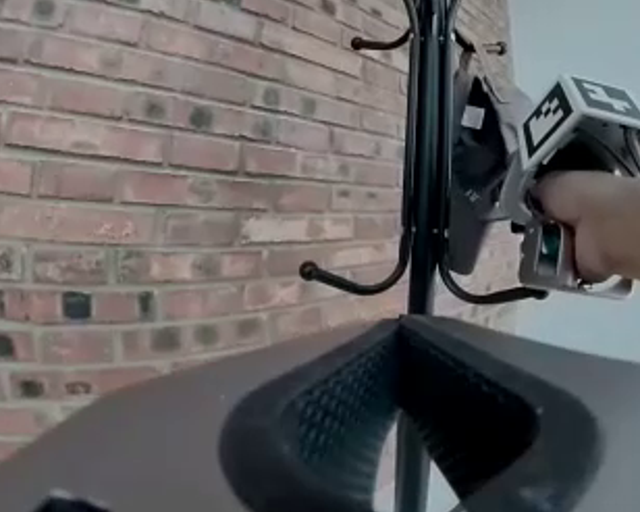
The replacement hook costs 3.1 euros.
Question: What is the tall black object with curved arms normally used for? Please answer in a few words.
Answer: Hanging coats and hats

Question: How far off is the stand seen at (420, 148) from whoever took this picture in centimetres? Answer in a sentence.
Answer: The camera is 33.3 cm from the stand seen at (420, 148).

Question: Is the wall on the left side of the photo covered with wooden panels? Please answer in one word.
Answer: No

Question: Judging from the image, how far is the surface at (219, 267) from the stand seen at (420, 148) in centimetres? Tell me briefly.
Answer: roughly 37.5 cm

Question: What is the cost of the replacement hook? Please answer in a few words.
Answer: 3.1 euros

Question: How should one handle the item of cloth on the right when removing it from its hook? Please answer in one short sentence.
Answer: Grip it firmly and lift it clear of the hook before pulling it away.

